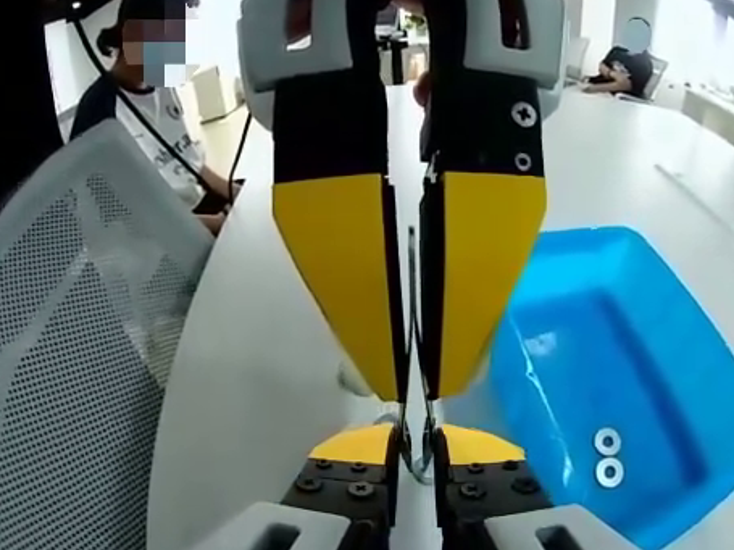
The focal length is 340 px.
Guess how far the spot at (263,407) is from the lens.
The depth at the spot at (263,407) is 17.4 centimetres.
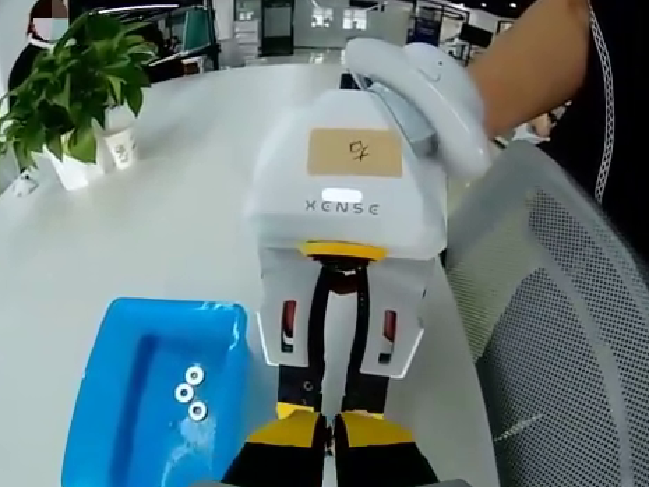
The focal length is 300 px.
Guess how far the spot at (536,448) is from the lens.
The depth at the spot at (536,448) is 15.1 centimetres.
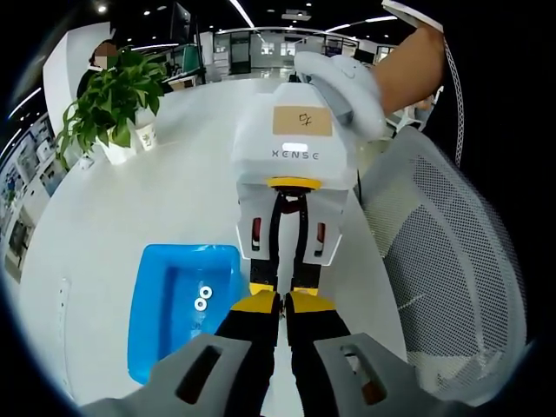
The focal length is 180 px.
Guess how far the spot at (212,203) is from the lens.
The depth at the spot at (212,203) is 29.3 centimetres.
